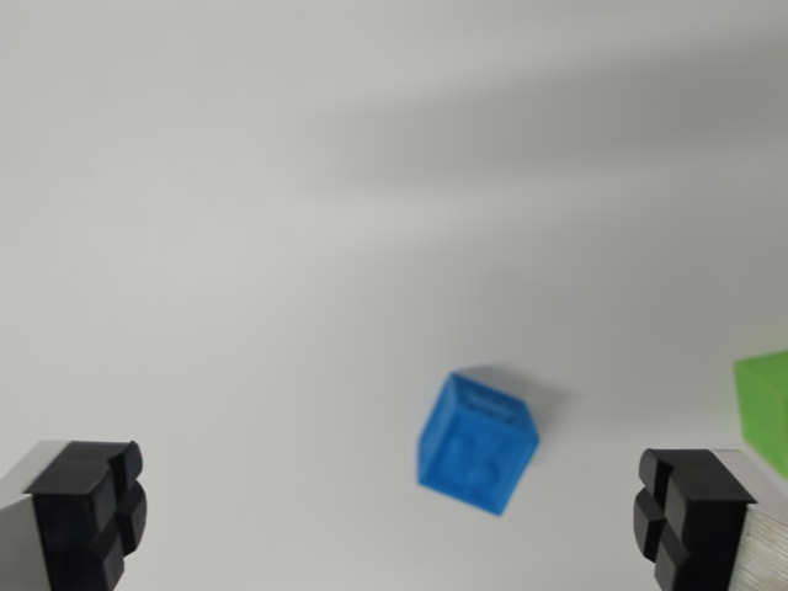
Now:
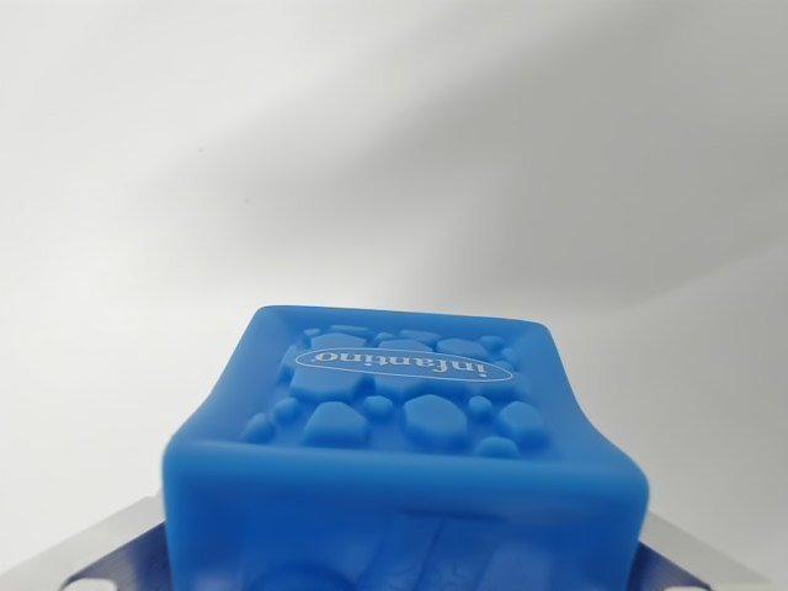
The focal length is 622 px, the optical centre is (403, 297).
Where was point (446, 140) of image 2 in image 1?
[526, 347]
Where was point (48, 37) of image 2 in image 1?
[361, 246]
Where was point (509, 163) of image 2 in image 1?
[551, 366]
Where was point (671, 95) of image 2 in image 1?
[634, 361]
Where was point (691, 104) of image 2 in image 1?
[641, 367]
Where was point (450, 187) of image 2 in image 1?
[520, 368]
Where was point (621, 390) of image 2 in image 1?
[570, 489]
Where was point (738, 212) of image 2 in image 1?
[649, 421]
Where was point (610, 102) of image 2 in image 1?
[605, 355]
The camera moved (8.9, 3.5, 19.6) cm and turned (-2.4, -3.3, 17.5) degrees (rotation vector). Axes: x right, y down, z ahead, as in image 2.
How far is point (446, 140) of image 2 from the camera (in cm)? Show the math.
In image 1: (526, 347)
Lens distortion: small
Corrected for the turn = (526, 347) rotated by (2.4, 3.3, -17.5) degrees = (569, 277)
Parallax in y = 277 - 140 = 137 px
Pixels from centre = 277 - 297 = -20 px
Depth = (focal length · move down - pixels from centre · move ahead) / parallax = (622 · 3.5 - (-20) · 19.6) / 137 = (2177 - (-392)) / 137 = 2569 / 137 = 18.8 cm
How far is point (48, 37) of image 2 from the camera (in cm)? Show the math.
In image 1: (361, 246)
Lens distortion: small
Corrected for the turn = (361, 246) rotated by (2.4, 3.3, -17.5) degrees = (379, 230)
Parallax in x = 379 - 48 = 331 px
Pixels from centre = 379 - 403 = -24 px
Depth = (focal length · move right - pixels from centre · move ahead) / parallax = (622 · 8.9 - (-24) · 19.6) / 331 = (5535.8 - (-470.4)) / 331 = 6006.2 / 331 = 18.1 cm
